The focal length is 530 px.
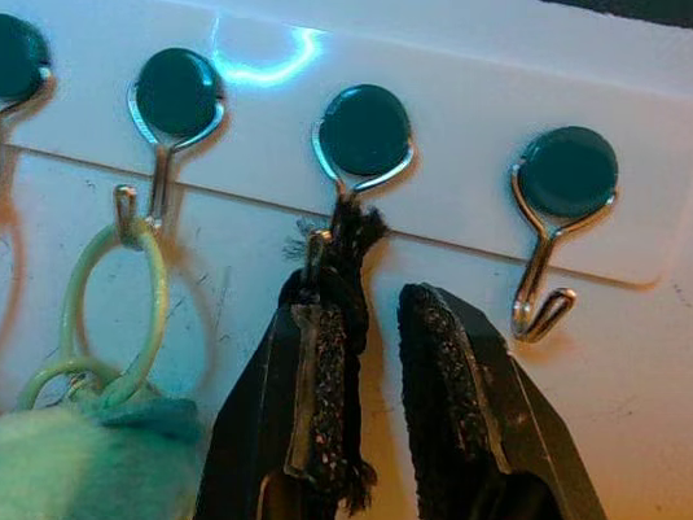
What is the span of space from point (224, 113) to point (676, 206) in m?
0.090

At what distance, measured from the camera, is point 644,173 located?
0.102 meters

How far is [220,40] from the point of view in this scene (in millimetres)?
105

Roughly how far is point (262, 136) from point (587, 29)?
0.218ft

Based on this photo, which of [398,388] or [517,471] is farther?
[398,388]

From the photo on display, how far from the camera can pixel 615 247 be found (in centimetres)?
10.5

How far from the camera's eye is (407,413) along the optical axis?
10.2 centimetres

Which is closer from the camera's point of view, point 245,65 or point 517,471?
point 517,471

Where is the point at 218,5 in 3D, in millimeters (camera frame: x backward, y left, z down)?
(-105, 26, -52)

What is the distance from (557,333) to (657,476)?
0.036 metres

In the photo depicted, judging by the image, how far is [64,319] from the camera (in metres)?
0.117

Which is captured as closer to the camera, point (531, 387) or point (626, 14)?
point (531, 387)

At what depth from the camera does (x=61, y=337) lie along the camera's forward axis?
0.387 ft

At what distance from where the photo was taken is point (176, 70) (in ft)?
0.337

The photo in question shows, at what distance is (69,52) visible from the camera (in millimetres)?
107

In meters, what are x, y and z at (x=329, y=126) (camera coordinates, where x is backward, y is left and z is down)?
(-0.103, 0.003, -0.026)

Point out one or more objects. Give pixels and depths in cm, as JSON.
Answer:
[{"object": "white rack", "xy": [450, 66], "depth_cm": 10.2}]

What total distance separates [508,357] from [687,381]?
0.164ft
